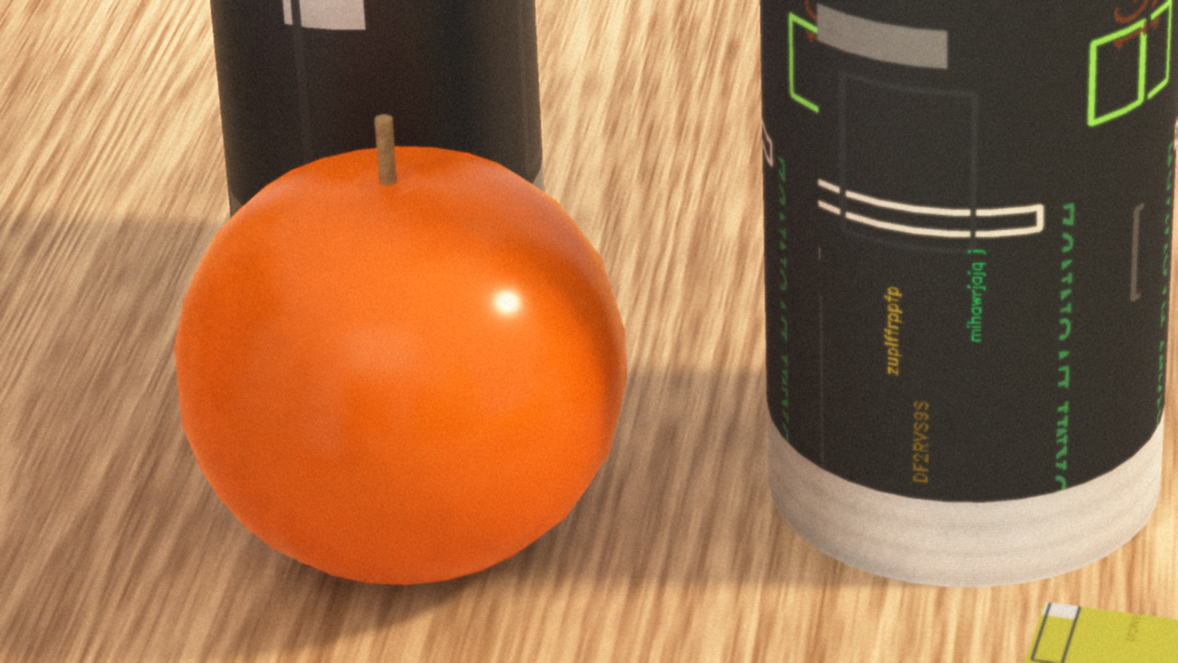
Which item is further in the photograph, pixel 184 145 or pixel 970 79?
pixel 184 145

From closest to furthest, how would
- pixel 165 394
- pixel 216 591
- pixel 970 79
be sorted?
pixel 970 79, pixel 216 591, pixel 165 394

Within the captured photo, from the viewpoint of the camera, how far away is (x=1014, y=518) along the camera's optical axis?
0.573 metres

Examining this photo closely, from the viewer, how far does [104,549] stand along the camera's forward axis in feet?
1.955

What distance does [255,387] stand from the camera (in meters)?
0.553

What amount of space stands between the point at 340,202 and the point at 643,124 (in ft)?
0.506

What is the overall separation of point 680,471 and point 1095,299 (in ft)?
0.265

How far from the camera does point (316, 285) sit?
55.1 centimetres

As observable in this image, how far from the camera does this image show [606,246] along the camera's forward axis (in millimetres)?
670

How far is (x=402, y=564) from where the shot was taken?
1.849 feet

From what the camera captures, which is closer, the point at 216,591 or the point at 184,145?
the point at 216,591

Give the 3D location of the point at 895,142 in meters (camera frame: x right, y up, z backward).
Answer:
(0.042, 0.026, -0.544)

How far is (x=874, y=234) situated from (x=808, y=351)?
0.027m

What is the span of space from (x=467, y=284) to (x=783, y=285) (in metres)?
0.051

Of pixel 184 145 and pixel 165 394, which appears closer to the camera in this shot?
pixel 165 394

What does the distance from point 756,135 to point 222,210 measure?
9.6cm

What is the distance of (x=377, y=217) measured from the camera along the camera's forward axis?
557mm

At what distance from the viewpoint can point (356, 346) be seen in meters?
0.547

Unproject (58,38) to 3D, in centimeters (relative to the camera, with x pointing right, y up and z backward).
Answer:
(-10.1, 5.6, -74.6)

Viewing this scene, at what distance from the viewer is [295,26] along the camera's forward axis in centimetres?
60.2

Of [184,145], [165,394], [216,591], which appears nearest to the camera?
[216,591]

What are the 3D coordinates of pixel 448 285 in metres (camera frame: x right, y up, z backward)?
(-0.020, 0.006, -0.550)
